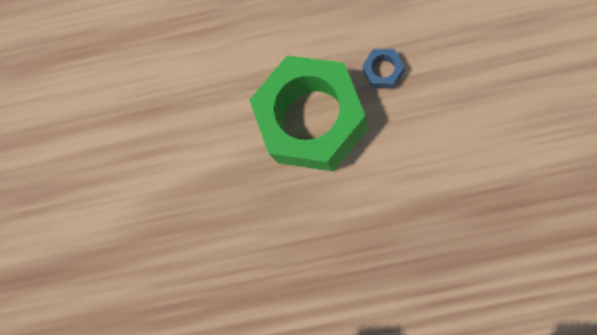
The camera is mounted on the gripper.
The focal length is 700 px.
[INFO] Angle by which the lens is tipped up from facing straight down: 14°
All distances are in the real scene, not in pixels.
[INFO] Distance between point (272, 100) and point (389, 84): 3 cm
